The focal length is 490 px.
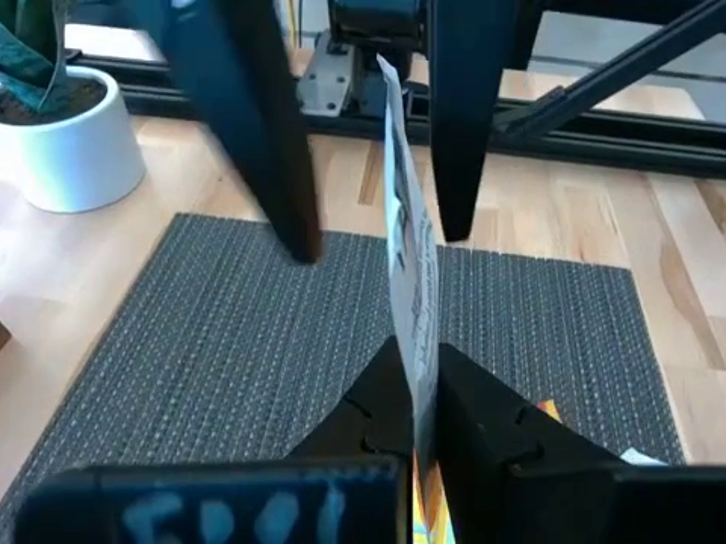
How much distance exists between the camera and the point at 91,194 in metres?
0.385

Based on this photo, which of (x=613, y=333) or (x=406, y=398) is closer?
(x=406, y=398)

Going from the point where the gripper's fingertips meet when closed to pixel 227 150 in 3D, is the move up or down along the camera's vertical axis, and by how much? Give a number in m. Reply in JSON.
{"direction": "up", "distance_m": 0.038}

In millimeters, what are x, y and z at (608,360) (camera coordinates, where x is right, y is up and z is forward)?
(160, -58, 311)

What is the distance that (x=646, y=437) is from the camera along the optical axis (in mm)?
276

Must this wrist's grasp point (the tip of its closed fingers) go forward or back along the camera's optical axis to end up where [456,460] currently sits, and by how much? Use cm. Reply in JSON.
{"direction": "back", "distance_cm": 2.9}

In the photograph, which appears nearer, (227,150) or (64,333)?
(227,150)

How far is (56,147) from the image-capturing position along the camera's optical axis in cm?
35.1

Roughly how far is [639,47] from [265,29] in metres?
0.405

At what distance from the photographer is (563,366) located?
1.006 feet

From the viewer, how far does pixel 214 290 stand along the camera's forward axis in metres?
0.341

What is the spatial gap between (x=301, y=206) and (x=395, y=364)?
0.034 metres

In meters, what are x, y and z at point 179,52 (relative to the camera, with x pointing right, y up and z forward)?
(-0.025, 0.031, 0.069)

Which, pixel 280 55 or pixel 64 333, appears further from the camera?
pixel 64 333

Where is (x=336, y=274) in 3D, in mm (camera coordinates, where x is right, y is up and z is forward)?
(-19, -2, 355)

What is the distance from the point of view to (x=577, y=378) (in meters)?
0.301

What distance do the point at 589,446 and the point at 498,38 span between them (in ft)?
0.179

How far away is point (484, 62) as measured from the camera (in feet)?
0.211

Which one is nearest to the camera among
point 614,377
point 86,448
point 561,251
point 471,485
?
point 471,485

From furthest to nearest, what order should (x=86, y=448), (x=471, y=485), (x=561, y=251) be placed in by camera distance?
(x=561, y=251) → (x=86, y=448) → (x=471, y=485)

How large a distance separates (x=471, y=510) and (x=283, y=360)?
0.242 m

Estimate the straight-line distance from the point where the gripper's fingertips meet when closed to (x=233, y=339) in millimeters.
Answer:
230

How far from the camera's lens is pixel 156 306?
1.091 feet

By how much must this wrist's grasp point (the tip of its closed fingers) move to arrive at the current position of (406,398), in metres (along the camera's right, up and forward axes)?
(-0.008, 0.000, -0.033)

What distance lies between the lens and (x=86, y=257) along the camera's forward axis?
0.360 m

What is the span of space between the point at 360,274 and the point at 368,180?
11.0 cm

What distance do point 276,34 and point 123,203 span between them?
36.3 centimetres
